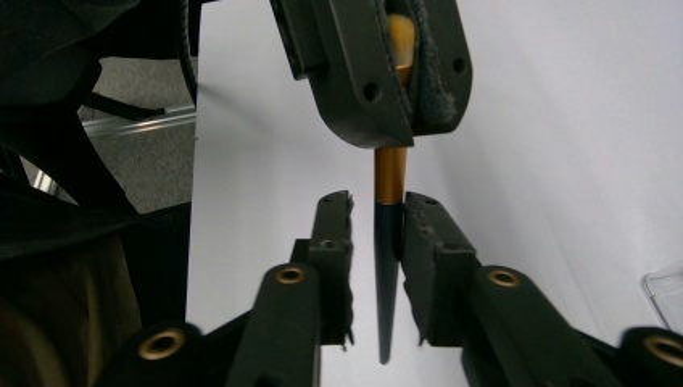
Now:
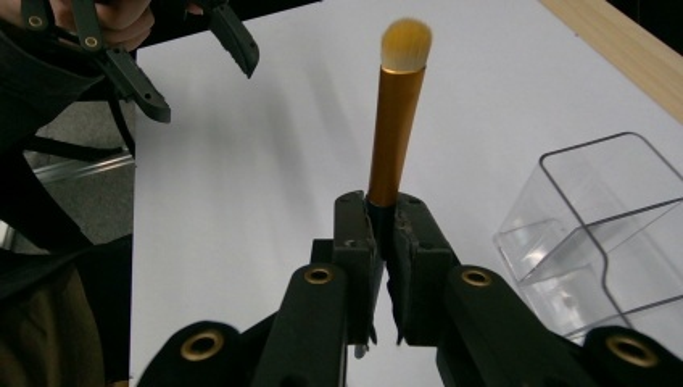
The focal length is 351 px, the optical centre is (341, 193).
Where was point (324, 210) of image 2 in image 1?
hidden
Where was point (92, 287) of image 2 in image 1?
[136, 263]
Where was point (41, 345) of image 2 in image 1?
[82, 324]
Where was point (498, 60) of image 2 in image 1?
[641, 51]
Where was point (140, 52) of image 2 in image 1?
[206, 6]
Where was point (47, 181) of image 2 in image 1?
[92, 135]
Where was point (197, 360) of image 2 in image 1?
on the gripper
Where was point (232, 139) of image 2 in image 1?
[308, 117]
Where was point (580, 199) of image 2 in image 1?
out of view
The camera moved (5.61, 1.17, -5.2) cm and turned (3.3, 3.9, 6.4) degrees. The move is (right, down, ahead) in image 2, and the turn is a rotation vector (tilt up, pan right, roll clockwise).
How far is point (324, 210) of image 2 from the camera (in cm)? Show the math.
In image 1: hidden, so can't triangulate
Depth ≈ 30.8 cm
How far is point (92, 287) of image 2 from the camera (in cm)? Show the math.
In image 1: (136, 263)
Lens distortion: small
With the camera's turn undone = (136, 263) rotated by (-3.3, -3.9, -6.4) degrees = (110, 313)
Parallax in y = 313 - 287 = 26 px
Pixels from centre = 313 - 193 = 120 px
Depth = (focal length * move down - pixels from centre * move ahead) / parallax = (351 * 1.17 - 120 * (-5.2)) / 26 = (410.67 - (-624)) / 26 = 1034.67 / 26 = 39.8 cm
